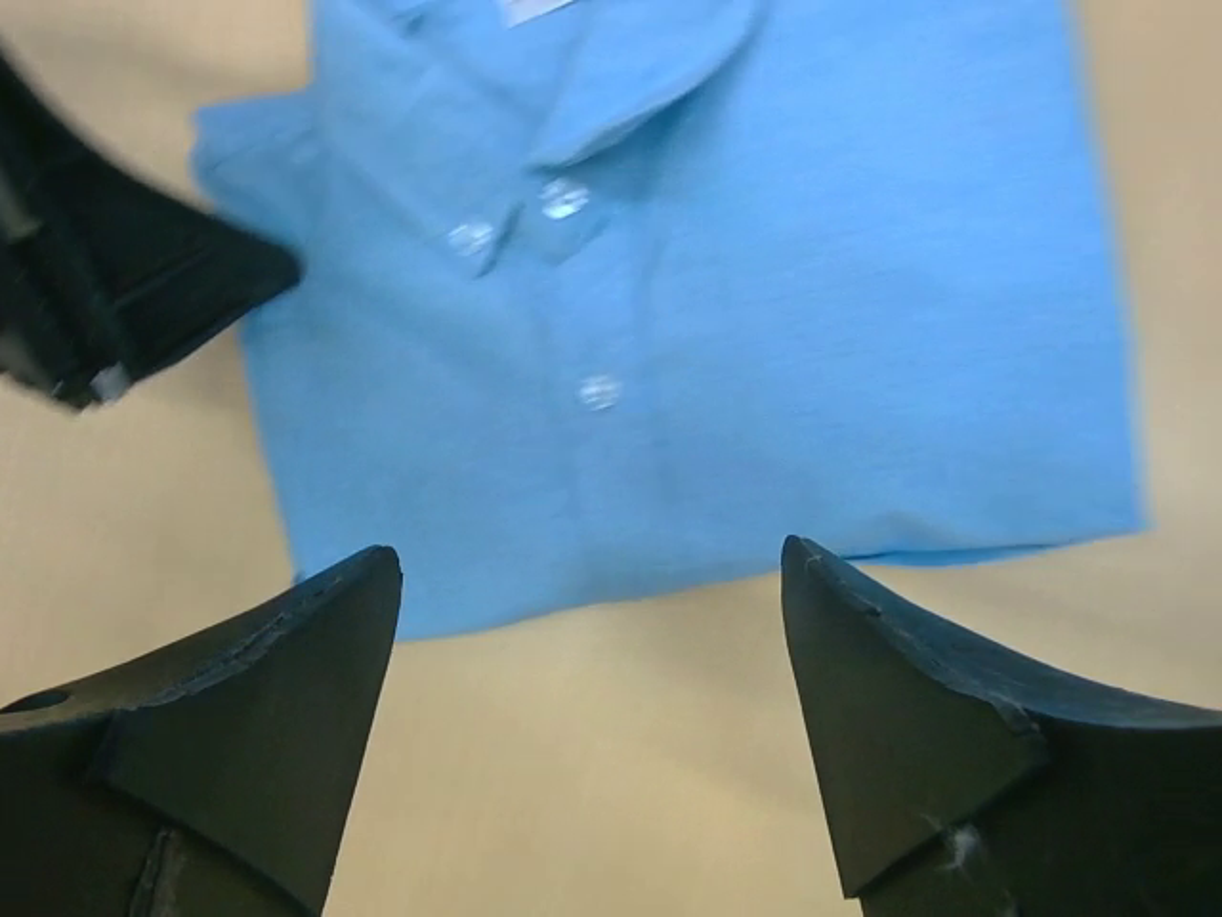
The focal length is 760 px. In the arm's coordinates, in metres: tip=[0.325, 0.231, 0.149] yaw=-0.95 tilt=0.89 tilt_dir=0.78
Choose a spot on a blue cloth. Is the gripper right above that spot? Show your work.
Blue cloth: pixel (680, 285)
Where the gripper would land: (665, 517)
Gap right in the image ~ 0.007 m
Gap up in the image ~ 0.079 m
Image right, in the arm's axes = (cos(yaw), sin(yaw)) = (cos(-0.95), sin(-0.95)) = (0.582, -0.813)
Image up, in the arm's axes = (-sin(yaw), cos(yaw)) = (0.813, 0.582)
Move = gap right * image right + gap up * image up = 0.007 * (0.582, -0.813) + 0.079 * (0.813, 0.582) = (0.068, 0.040) m
Target = tip + move = (0.325, 0.231) + (0.068, 0.040) = (0.393, 0.271) m
Distance to move = sqrt(0.068**2 + 0.040**2) = 0.079 m
Lined up (within 0.02 m)? 0.079 >= 0.02, so no
